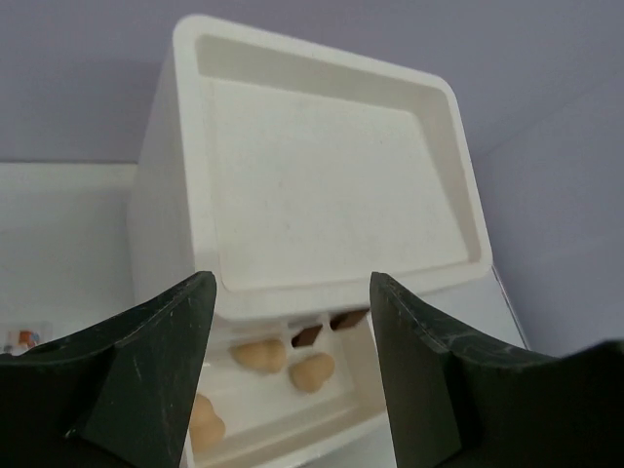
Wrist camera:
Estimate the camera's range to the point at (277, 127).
28.8cm

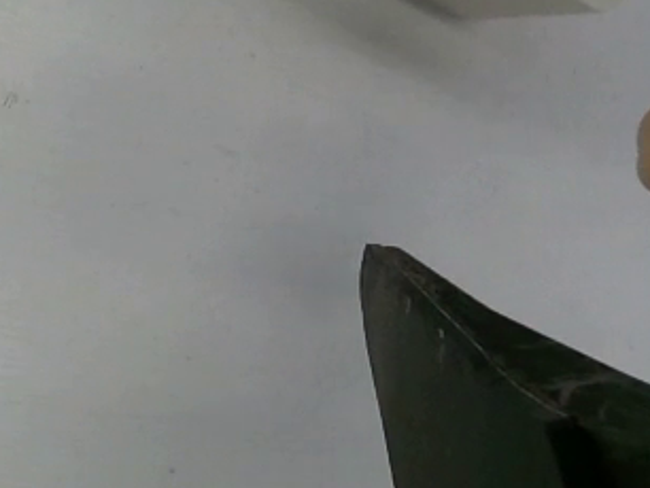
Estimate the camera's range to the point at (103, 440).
33.5cm

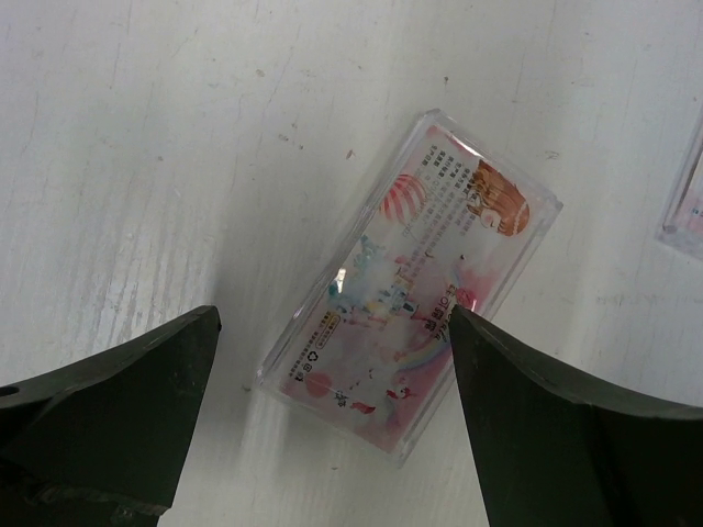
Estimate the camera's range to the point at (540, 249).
17.1cm

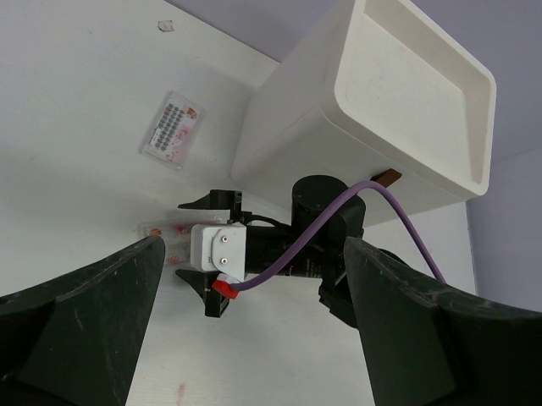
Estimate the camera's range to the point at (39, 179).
40.2cm

